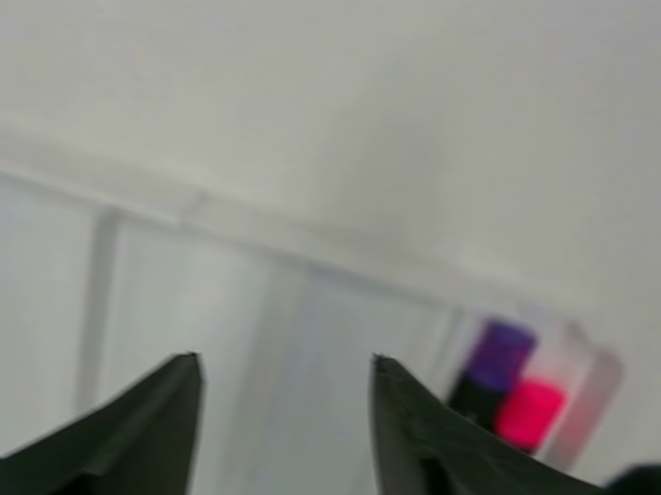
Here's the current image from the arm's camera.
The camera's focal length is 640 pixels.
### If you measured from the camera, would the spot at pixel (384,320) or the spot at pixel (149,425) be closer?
the spot at pixel (149,425)

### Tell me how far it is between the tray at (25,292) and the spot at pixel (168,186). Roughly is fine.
about 12 cm

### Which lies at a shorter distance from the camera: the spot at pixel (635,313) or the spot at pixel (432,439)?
the spot at pixel (432,439)

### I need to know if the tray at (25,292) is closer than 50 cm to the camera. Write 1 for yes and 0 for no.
1

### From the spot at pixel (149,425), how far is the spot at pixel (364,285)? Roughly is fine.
about 24 cm

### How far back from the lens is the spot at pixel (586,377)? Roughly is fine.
about 34 cm

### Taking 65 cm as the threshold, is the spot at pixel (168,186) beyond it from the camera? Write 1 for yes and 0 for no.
0

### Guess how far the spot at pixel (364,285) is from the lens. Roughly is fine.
about 34 cm

